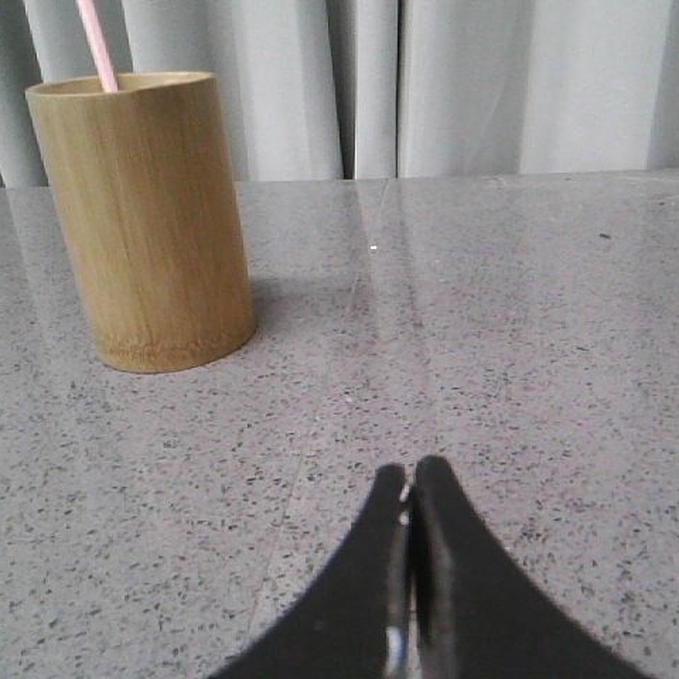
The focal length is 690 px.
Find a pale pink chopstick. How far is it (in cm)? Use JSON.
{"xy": [103, 57], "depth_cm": 33.3}
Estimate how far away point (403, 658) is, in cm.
6.3
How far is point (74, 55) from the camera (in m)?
0.654
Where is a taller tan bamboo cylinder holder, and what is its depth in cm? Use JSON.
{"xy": [137, 161], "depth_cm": 29.0}
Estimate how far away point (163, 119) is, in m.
0.290
